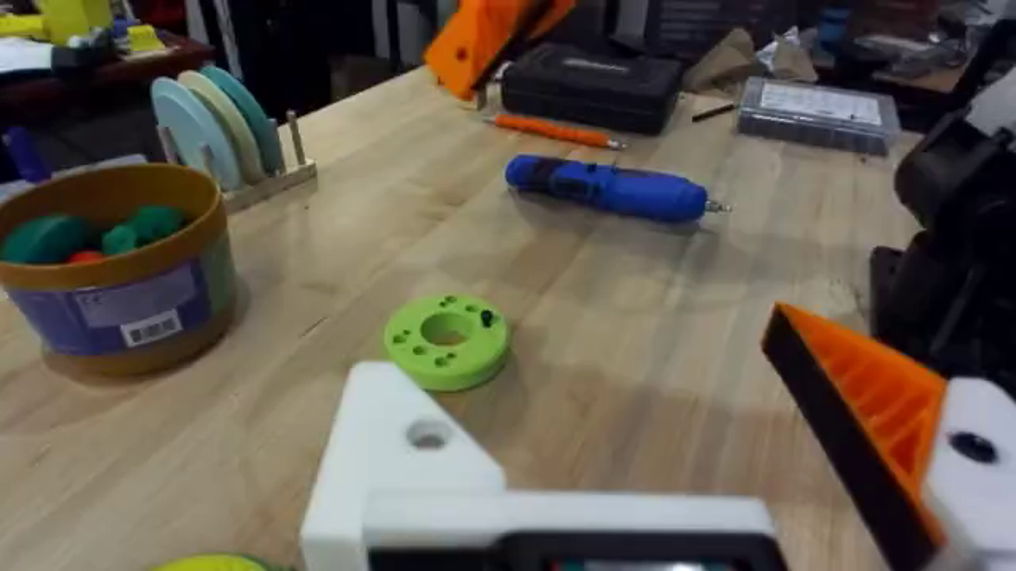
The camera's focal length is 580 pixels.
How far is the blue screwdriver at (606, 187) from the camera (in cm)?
61.3
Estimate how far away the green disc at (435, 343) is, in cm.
40.2
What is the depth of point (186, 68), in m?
1.45
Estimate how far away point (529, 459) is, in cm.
34.7
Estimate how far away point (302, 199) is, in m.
0.61
